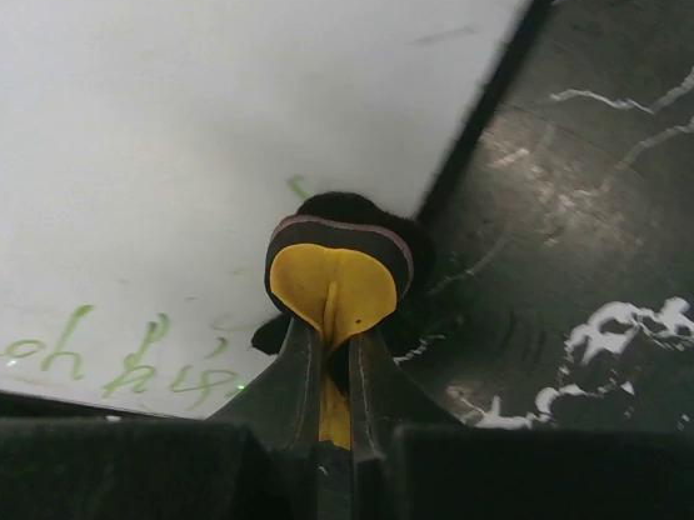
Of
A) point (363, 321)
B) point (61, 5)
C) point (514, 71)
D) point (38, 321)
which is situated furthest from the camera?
point (514, 71)

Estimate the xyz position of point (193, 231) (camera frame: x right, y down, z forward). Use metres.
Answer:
(-0.039, -0.007, 0.137)

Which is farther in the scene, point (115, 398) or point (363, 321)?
point (115, 398)

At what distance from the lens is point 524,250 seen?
0.194m

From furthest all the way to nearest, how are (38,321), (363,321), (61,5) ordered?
(38,321), (363,321), (61,5)

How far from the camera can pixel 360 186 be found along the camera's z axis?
4.93 inches

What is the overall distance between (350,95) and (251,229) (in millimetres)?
44

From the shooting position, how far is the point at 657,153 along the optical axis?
0.181 metres

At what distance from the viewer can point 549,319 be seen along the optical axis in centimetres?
19.6

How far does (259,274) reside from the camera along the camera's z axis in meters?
0.148

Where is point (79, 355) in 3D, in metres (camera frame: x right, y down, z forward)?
(-0.088, 0.031, 0.176)

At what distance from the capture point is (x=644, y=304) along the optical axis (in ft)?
0.620

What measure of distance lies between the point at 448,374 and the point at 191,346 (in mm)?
95

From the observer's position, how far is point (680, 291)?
18.6cm

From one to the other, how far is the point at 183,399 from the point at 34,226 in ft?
0.279

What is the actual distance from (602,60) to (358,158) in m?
0.111

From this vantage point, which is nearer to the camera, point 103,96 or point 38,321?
point 103,96

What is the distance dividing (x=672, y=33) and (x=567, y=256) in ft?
0.261

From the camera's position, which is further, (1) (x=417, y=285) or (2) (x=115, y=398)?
(2) (x=115, y=398)

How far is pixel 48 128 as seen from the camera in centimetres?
11.6

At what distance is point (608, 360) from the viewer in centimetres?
19.4

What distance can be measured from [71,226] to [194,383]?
7.4 cm

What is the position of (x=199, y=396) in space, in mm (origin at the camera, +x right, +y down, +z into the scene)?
(-53, 49, 194)
